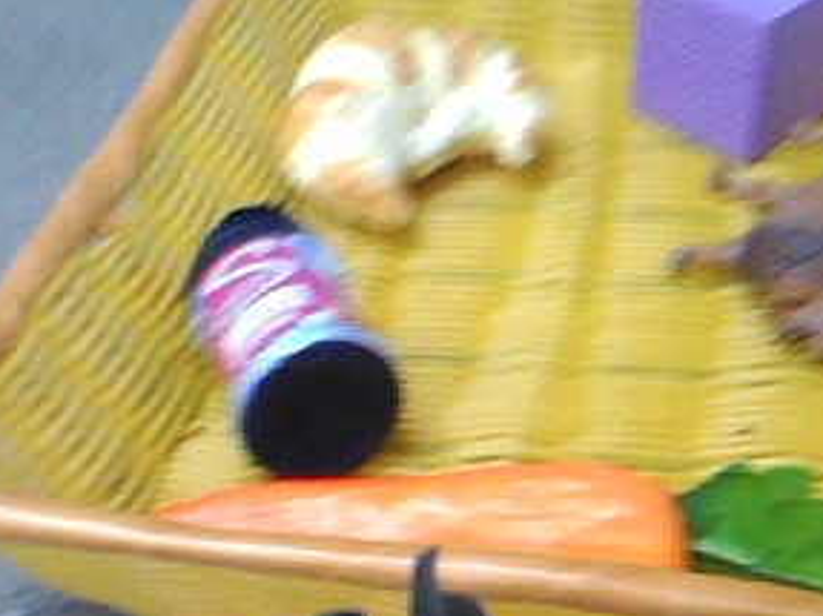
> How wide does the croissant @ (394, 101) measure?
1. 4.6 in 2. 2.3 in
2
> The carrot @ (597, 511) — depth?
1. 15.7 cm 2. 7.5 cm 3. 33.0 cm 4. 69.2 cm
3
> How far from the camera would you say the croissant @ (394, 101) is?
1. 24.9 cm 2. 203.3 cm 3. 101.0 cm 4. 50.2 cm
4
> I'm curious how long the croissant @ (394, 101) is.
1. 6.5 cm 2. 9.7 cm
2
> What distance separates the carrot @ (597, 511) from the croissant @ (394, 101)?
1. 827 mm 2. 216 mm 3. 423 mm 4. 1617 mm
2
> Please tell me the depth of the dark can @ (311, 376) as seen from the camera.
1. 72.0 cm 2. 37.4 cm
2
